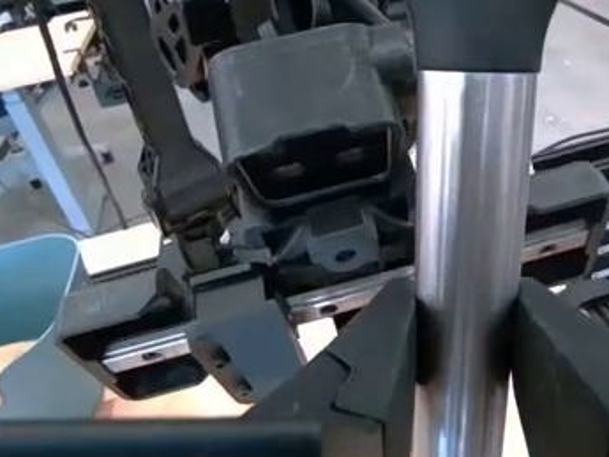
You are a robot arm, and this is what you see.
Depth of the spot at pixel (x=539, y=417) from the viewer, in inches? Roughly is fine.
3 inches.
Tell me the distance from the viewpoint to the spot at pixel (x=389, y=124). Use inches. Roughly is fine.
6 inches.
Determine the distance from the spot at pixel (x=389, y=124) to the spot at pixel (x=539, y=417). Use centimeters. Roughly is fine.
9 centimeters.
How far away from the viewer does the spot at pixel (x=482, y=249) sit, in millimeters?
88 millimeters.
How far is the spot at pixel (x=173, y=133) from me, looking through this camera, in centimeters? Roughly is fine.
59 centimeters.
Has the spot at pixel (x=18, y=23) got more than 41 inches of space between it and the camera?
Yes.
